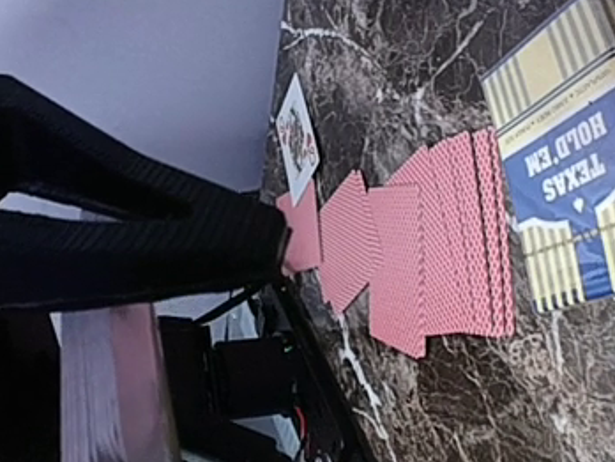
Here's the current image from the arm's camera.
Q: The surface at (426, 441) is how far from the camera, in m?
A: About 0.306 metres from the camera.
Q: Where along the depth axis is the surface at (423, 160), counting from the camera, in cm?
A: Around 29.8 centimetres.
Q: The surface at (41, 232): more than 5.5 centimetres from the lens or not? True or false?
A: True
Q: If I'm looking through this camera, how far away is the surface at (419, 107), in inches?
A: About 11.9 inches.
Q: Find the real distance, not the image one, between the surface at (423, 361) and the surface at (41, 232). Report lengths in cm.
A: They're about 25.5 centimetres apart.
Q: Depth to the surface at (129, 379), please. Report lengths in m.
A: That's 0.077 metres.
